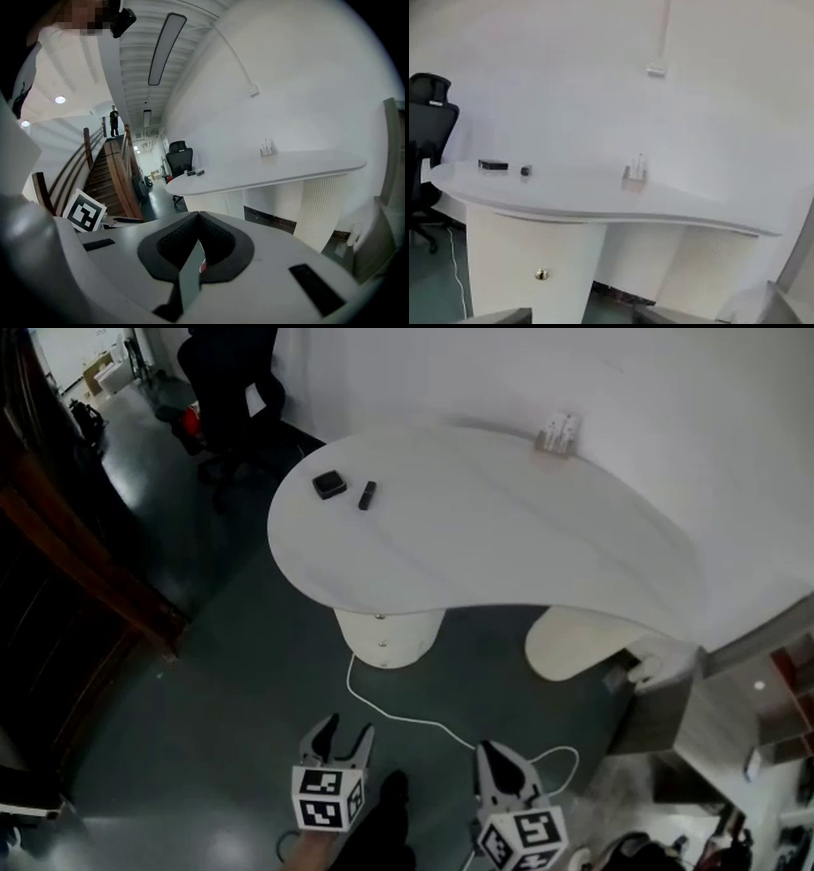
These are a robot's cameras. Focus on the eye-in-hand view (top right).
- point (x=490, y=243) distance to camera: 318 mm.
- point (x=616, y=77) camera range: 1023 mm.
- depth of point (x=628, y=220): 334 mm.
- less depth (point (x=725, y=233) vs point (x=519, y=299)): Point (x=519, y=299).
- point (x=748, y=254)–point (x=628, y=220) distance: 597 mm.
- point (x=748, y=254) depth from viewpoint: 611 mm.
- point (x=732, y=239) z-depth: 618 mm.
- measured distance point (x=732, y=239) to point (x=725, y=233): 35 mm.
